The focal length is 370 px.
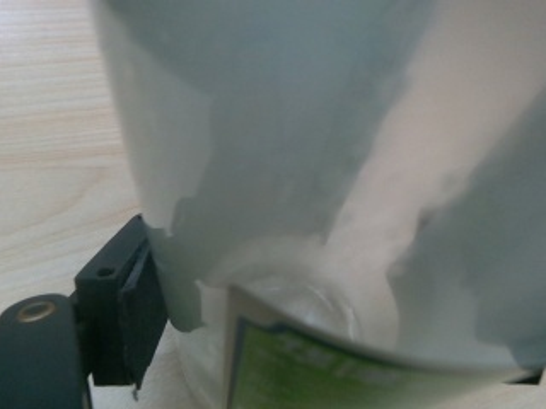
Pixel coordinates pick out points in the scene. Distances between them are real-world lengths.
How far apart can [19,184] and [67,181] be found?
0.017 metres

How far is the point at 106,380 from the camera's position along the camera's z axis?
2.57 inches

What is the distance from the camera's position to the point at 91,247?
13.4 cm

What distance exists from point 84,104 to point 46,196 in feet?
0.175

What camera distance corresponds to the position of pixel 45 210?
0.139m

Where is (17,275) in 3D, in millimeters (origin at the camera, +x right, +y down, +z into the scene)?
(-87, 24, 124)

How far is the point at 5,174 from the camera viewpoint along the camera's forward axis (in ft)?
0.477

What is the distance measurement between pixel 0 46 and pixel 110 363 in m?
0.198

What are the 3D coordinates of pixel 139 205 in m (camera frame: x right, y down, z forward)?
(-0.052, 0.000, 0.144)

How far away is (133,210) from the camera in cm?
14.5

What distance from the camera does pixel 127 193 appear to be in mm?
146

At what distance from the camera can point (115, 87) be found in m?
0.175

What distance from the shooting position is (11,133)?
0.515 ft

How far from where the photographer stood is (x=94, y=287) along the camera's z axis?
0.063 metres

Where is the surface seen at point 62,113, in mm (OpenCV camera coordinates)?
(-97, -42, 168)
